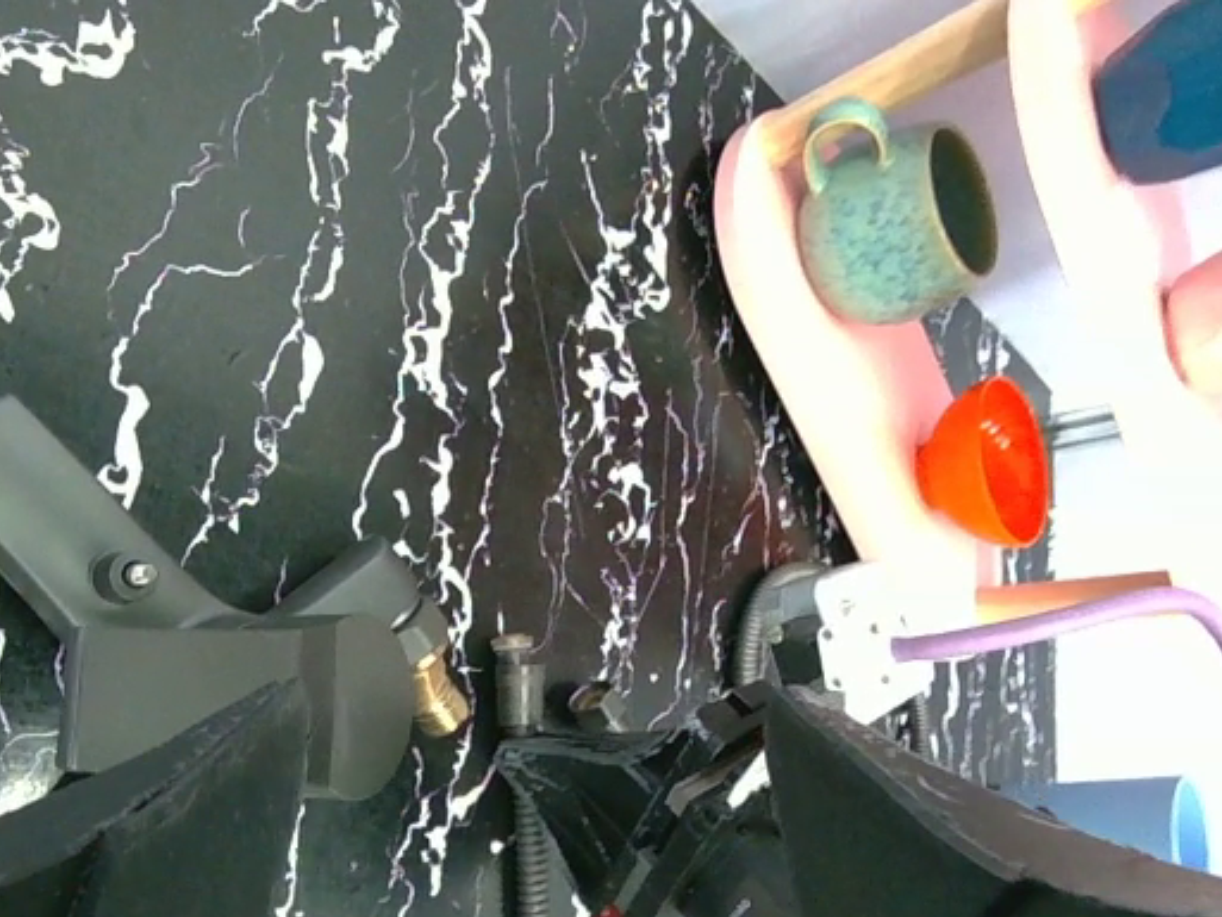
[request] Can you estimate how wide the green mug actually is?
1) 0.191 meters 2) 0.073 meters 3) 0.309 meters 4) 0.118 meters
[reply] 4) 0.118 meters
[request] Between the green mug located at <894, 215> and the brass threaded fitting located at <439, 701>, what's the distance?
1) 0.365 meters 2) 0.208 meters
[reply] 1) 0.365 meters
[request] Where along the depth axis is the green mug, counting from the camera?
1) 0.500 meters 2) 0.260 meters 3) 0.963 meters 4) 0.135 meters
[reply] 1) 0.500 meters
